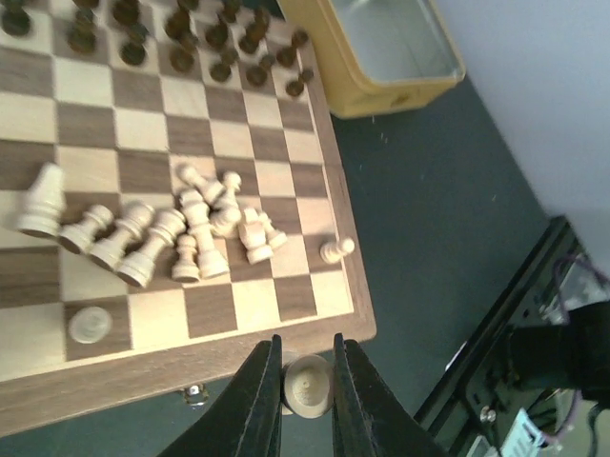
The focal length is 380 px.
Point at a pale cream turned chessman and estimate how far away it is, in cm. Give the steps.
Pixel: (107, 252)
Opposite edges: (98, 265), (147, 204)
Size in pixels = sqrt((147 - 98)^2 + (265 - 204)^2) = 78 px
Real size: about 4.3 cm
Distance from the camera = focal length * real size / size in pixels = 380 * 4.3 / 78 = 20.9 cm
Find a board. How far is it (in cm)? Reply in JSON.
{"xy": [119, 124], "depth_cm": 22.8}
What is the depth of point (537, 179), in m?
0.587
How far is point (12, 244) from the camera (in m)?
0.183
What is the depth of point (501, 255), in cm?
46.6
